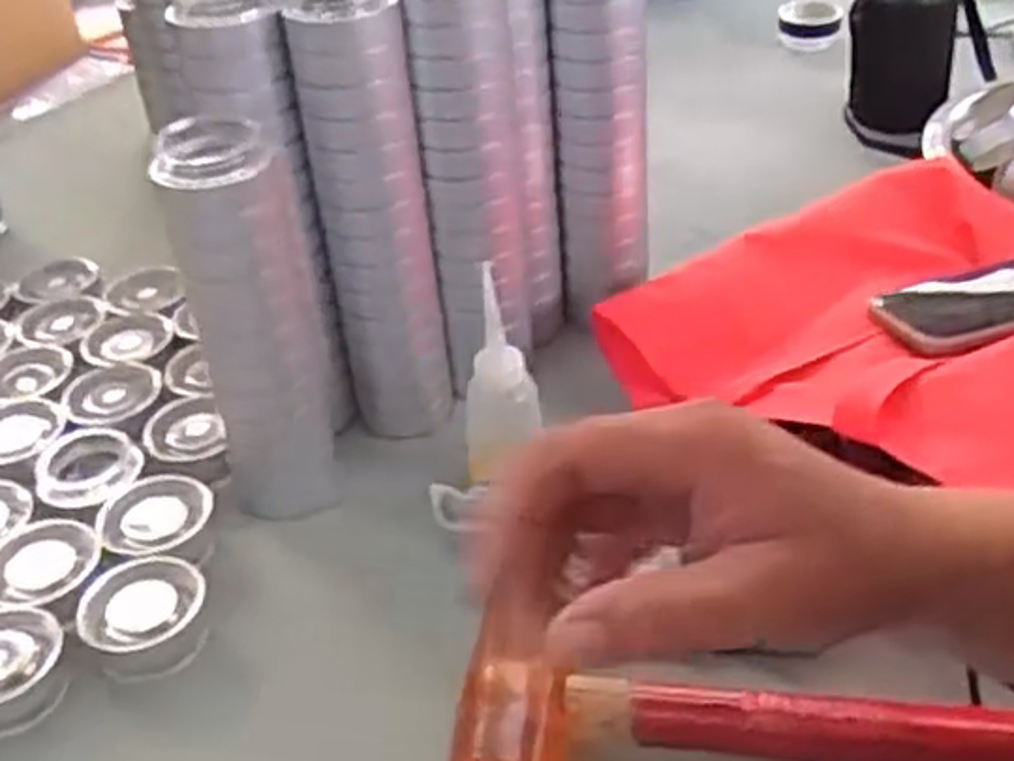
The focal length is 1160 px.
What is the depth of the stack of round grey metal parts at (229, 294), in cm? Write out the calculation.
Edges: (204, 116), (313, 512)
Physical span ≈ 24.6 cm
Span in pixels = √((313 - 204)² + (512 - 116)²) = 411 px
Depth = focal length · physical span / span in pixels = 1160 · 24.6 / 411 = 69.4 cm
